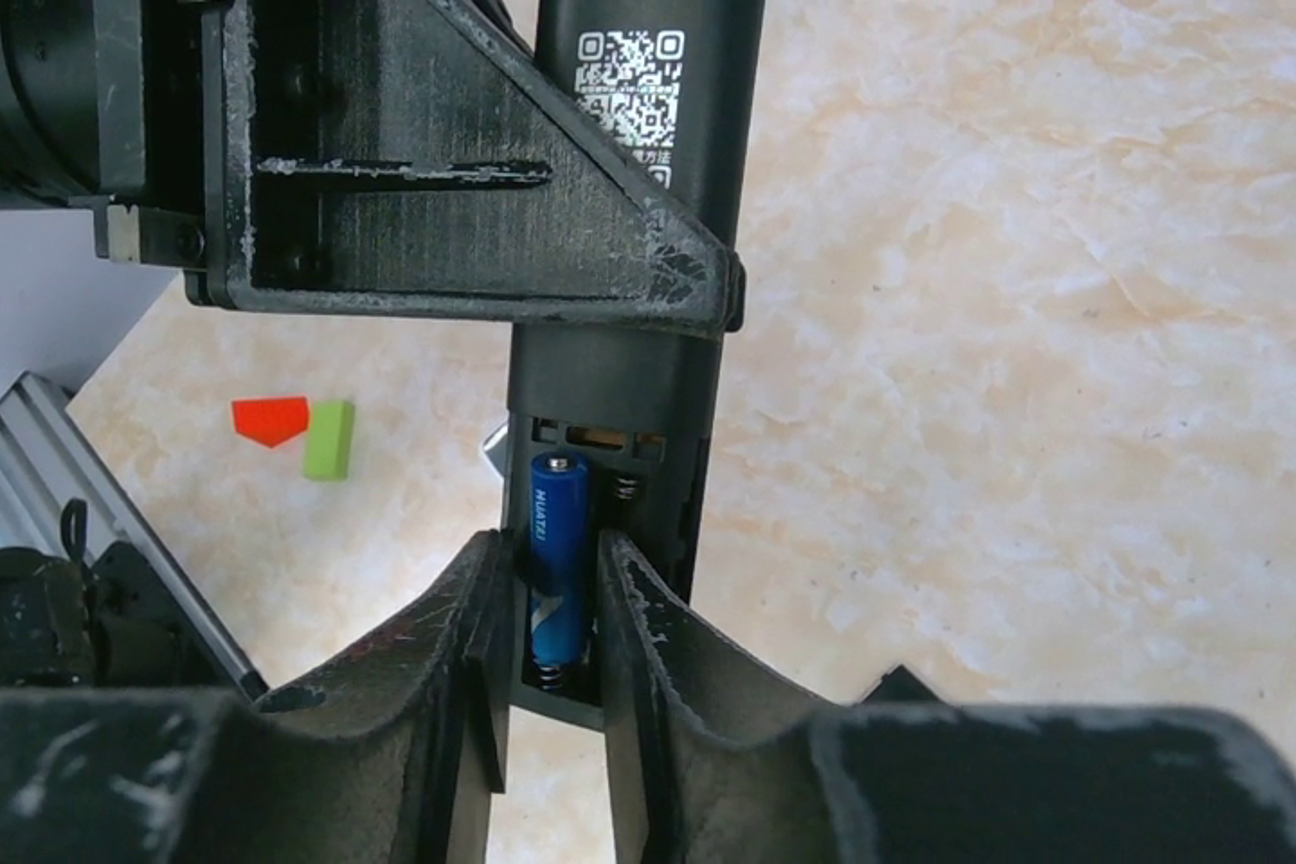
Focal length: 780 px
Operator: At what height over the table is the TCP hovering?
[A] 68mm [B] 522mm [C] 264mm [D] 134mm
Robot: [C]
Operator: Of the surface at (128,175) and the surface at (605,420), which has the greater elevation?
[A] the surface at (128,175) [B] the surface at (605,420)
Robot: [A]
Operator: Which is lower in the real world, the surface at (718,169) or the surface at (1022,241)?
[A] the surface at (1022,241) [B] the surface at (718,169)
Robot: [A]
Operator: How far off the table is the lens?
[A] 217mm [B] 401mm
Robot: [B]
